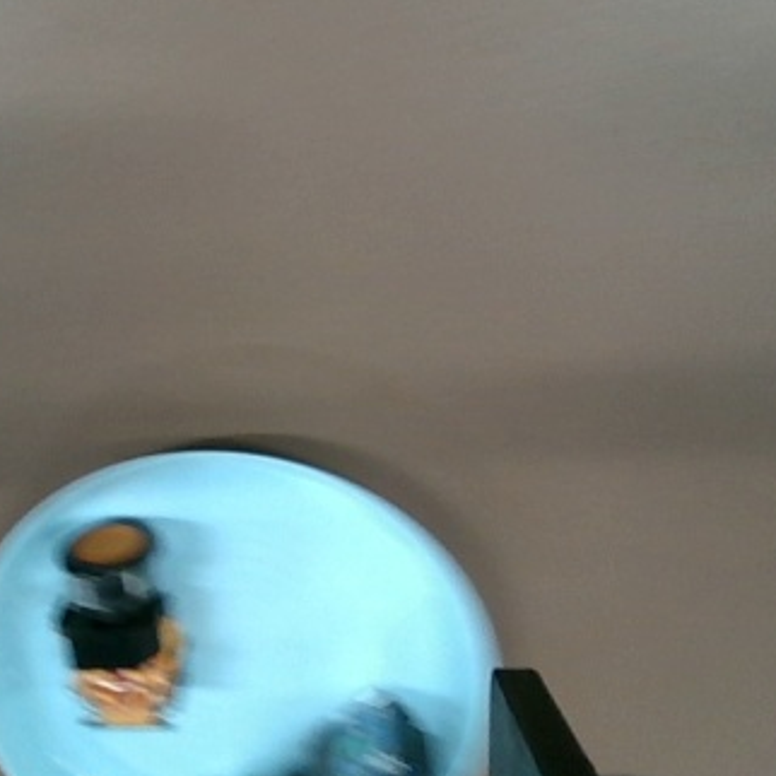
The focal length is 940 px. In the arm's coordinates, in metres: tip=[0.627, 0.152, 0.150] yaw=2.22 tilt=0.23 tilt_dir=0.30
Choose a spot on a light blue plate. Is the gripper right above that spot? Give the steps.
Light blue plate: pixel (312, 596)
Going straight down, the gripper lands at: (286, 384)
Offset right in the picture ≈ 0.009 m
Offset up in the picture ≈ -0.079 m
Picture right, in the arm's axes = (cos(yaw), sin(yaw)) = (cos(2.22), sin(2.22)) = (-0.605, 0.797)
Picture up, in the arm's axes = (-sin(yaw), cos(yaw)) = (-0.797, -0.605)
Move = offset right × picture right + offset up × picture up = 0.009 × (-0.605, 0.797) + (-0.079) × (-0.797, -0.605) = (0.058, 0.055) m
Goal = tip + move = (0.627, 0.152) + (0.058, 0.055) = (0.685, 0.207) m
Distance to move = √(0.058² + 0.055²) = 0.080 m
Lined up (within 0.02 m)? 0.080 ≥ 0.02, so no
